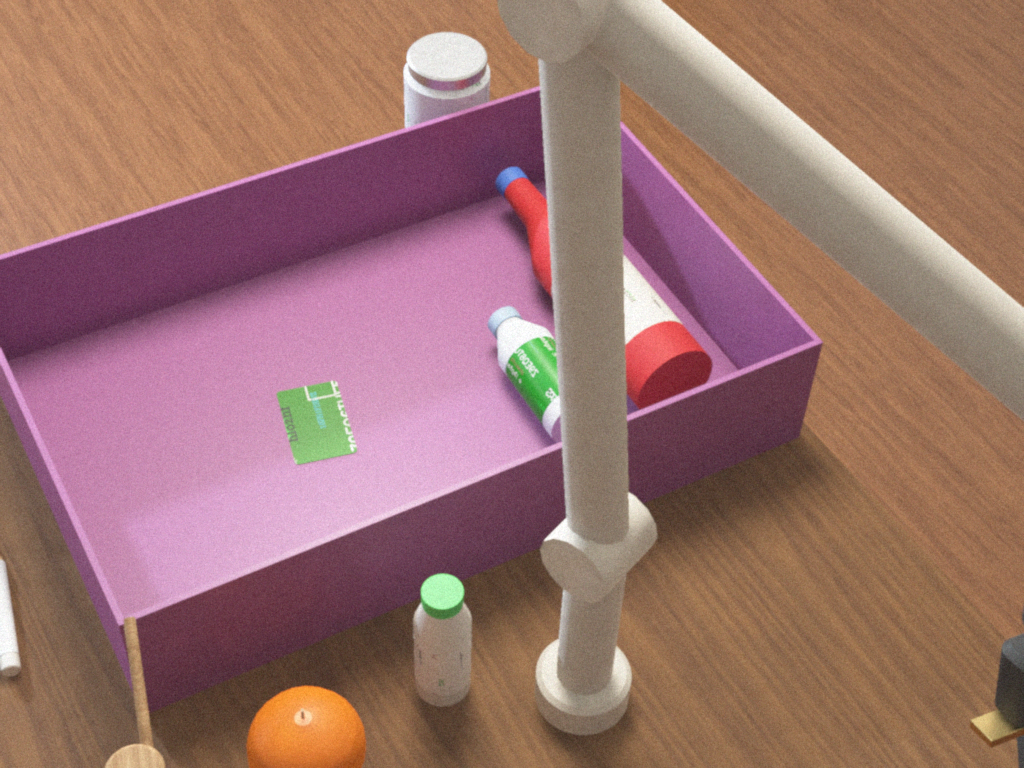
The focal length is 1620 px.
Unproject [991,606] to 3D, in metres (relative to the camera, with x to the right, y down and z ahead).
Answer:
(0.661, 0.307, 2.231)

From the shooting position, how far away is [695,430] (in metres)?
1.32

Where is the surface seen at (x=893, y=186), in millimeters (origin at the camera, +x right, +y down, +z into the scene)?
(665, -344, 2823)

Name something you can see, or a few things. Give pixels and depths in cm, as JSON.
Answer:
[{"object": "bottle", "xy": [529, 365], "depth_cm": 139.3}]

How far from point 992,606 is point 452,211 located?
3.523 ft

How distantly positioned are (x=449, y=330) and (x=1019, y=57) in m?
1.99

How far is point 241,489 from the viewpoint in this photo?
135.3 centimetres

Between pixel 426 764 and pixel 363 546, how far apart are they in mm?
166

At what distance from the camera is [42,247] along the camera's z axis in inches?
54.14

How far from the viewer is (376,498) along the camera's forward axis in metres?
1.35

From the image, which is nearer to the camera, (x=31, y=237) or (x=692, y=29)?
(x=692, y=29)

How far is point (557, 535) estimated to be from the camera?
3.494 feet

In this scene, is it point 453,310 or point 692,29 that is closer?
point 692,29

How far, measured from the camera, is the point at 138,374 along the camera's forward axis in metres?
1.44

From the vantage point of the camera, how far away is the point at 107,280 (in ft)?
4.71

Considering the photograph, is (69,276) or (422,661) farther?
(69,276)

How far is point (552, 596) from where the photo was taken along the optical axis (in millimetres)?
1293

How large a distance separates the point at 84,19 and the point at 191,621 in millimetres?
2186
